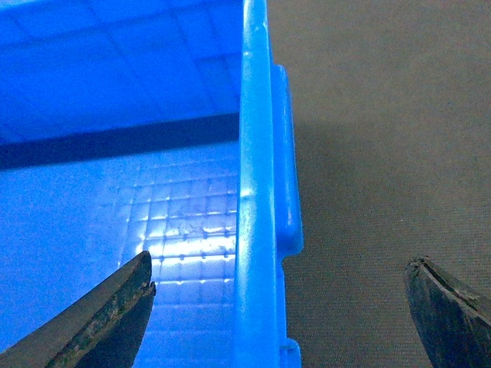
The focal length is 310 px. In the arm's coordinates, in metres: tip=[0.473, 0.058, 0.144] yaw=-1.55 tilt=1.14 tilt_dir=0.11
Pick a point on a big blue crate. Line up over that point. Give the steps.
Big blue crate: at (147, 124)
Where the gripper would land: (281, 265)
Offset right in the image: about -0.165 m
Offset up in the image: about 0.230 m
Image right, in the arm's axes = (cos(yaw), sin(yaw)) = (cos(-1.55), sin(-1.55)) = (0.021, -1.000)
Image up, in the arm's axes = (-sin(yaw), cos(yaw)) = (1.000, 0.021)
Move = offset right * image right + offset up * image up = -0.165 * (0.021, -1.000) + 0.230 * (1.000, 0.021) = (0.227, 0.170) m
Target = tip + move = (0.473, 0.058) + (0.227, 0.170) = (0.700, 0.228) m
Length of the move = sqrt(0.227^2 + 0.170^2) = 0.284 m
Lined up before moving (within 0.02 m)? 0.284 >= 0.02, so no
